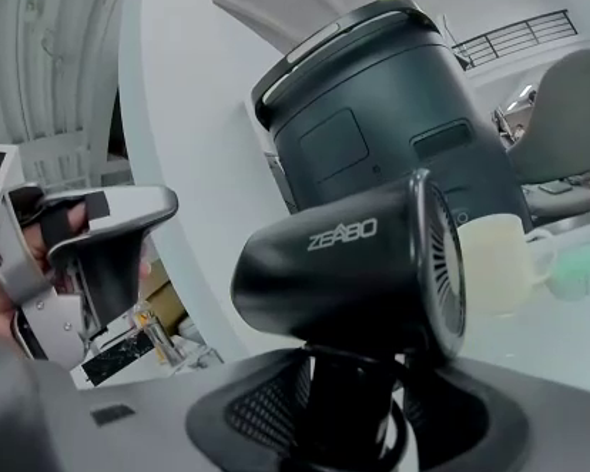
Prompt: Answer this for the image: point (250, 149) closer to the camera than point (372, 240)? (Y/N)
Response: N

Prompt: Of the two, point (270, 288) and point (368, 278), which one is farther back?
Response: point (270, 288)

Prompt: What is the depth value of the hair dryer seen at (358, 267)? No need to be exact. Don't use digits.
Response: seventy-three millimetres

